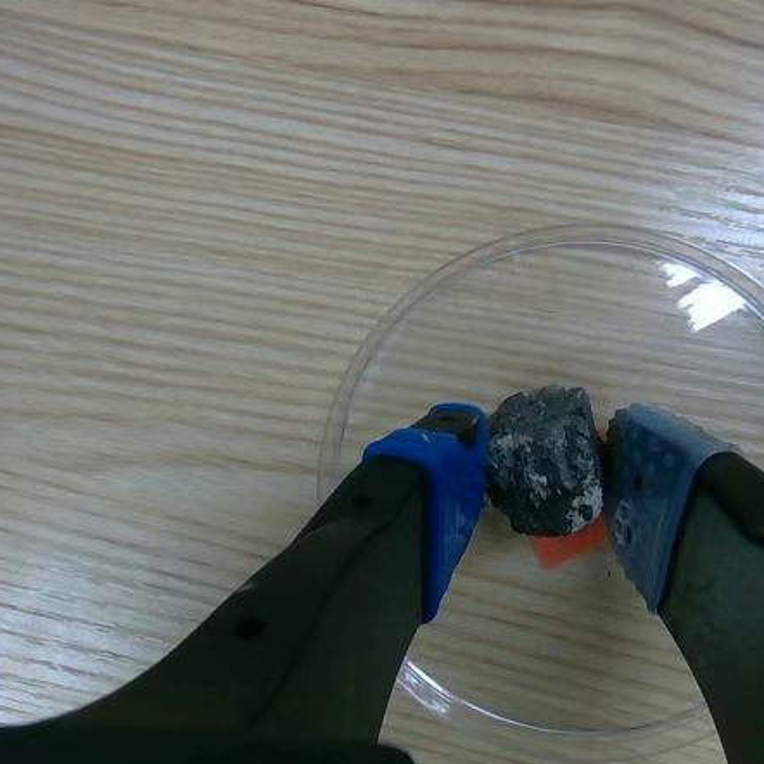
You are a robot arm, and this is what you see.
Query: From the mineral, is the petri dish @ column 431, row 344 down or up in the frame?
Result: up
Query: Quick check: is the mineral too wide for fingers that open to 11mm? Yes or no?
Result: yes
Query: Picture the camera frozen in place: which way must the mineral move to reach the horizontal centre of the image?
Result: left
